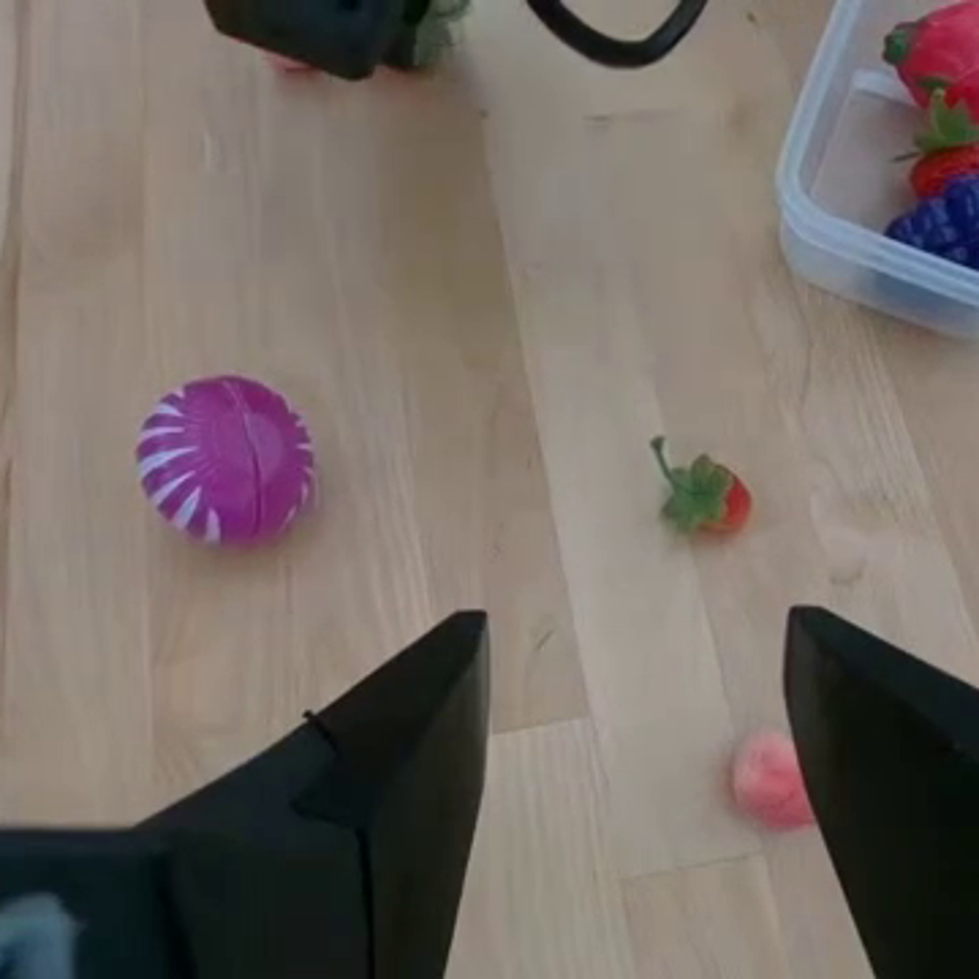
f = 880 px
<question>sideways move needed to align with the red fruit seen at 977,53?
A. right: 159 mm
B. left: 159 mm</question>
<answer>A</answer>
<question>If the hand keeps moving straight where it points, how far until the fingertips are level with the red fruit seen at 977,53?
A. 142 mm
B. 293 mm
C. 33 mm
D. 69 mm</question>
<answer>B</answer>
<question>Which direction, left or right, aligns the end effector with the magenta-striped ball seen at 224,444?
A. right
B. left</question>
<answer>B</answer>
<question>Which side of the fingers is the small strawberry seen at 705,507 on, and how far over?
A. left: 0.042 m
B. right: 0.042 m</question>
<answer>B</answer>
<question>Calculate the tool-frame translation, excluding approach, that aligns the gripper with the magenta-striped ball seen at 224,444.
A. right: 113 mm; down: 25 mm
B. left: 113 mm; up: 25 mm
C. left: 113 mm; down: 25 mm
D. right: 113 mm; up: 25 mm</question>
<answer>C</answer>
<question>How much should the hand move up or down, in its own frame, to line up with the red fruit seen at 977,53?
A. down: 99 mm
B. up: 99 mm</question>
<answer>B</answer>
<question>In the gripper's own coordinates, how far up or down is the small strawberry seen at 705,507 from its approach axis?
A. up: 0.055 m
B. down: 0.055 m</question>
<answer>B</answer>
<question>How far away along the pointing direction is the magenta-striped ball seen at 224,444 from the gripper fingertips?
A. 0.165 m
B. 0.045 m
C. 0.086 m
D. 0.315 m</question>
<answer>A</answer>
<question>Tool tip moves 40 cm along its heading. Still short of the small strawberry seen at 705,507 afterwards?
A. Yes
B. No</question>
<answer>B</answer>
